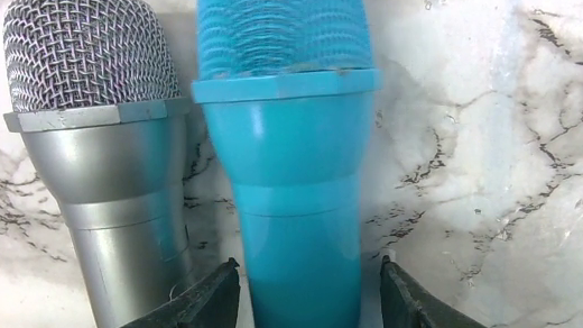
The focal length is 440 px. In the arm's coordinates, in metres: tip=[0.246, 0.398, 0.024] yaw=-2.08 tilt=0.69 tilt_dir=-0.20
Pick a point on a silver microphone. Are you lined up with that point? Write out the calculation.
Silver microphone: at (107, 170)
Where the gripper would land if lowered vertically: (310, 275)
Error right in the picture ~ -0.048 m
Error up in the picture ~ 0.039 m
Picture right, in the arm's axes = (cos(yaw), sin(yaw)) = (cos(-2.08), sin(-2.08)) = (-0.487, -0.873)
Picture up, in the arm's axes = (-sin(yaw), cos(yaw)) = (0.873, -0.487)
Move = error right * picture right + error up * picture up = -0.048 * (-0.487, -0.873) + 0.039 * (0.873, -0.487) = (0.057, 0.023) m
New position = tip + move = (0.246, 0.398) + (0.057, 0.023) = (0.303, 0.421) m
Length of the move = sqrt(0.057**2 + 0.023**2) = 0.061 m
Lined up (within 0.02 m)? 0.061 >= 0.02, so no
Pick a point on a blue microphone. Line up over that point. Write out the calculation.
Blue microphone: at (297, 203)
Where the gripper would land if lowered vertically: (310, 275)
Error right in the picture ~ 0.007 m (measured in the arm's xy plane; from this camera angle, the point appears left of the landing spot)
Error up in the picture ~ 0.031 m
Picture right, in the arm's axes = (cos(yaw), sin(yaw)) = (cos(-2.08), sin(-2.08)) = (-0.487, -0.873)
Picture up, in the arm's axes = (-sin(yaw), cos(yaw)) = (0.873, -0.487)
Move = error right * picture right + error up * picture up = 0.007 * (-0.487, -0.873) + 0.031 * (0.873, -0.487) = (0.024, -0.021) m
New position = tip + move = (0.246, 0.398) + (0.024, -0.021) = (0.270, 0.377) m
Length of the move = sqrt(0.024**2 + (-0.021)**2) = 0.032 m
Lined up to begin with (within 0.02 m)? 0.032 >= 0.02, so no
